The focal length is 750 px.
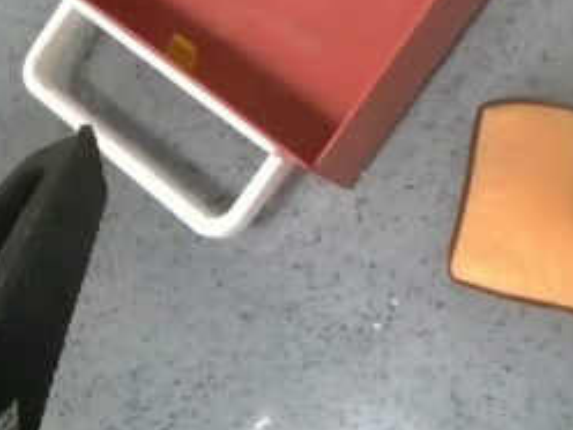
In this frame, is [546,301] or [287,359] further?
[287,359]

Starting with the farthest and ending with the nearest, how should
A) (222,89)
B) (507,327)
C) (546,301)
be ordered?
(222,89), (507,327), (546,301)

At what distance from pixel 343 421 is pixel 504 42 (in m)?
0.191

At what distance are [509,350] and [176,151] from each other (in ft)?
0.626

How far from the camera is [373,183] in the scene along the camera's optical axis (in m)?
0.356

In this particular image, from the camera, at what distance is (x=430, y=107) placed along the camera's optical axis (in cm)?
35.3

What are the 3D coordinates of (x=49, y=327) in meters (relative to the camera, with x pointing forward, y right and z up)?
(0.105, -0.032, -0.015)

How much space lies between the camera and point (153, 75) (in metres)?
0.402

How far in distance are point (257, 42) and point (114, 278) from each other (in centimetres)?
14.2

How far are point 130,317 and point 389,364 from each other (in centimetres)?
13.4

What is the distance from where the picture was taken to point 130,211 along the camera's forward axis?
394 millimetres

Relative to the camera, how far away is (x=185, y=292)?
1.240ft

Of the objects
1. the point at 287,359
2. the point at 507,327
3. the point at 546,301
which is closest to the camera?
the point at 546,301

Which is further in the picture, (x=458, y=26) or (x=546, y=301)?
(x=458, y=26)

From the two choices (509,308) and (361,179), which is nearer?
(509,308)

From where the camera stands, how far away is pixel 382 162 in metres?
0.356

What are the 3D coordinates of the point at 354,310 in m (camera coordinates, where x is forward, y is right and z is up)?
(0.350, 0.032, -0.044)

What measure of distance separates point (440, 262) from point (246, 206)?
3.61 inches

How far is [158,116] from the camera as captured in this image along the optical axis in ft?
1.304

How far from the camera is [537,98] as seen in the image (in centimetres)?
33.8

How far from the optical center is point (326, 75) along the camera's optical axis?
1.211 ft

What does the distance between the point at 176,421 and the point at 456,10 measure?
0.233 meters

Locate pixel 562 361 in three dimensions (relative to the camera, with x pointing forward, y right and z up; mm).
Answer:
(318, 119, -63)
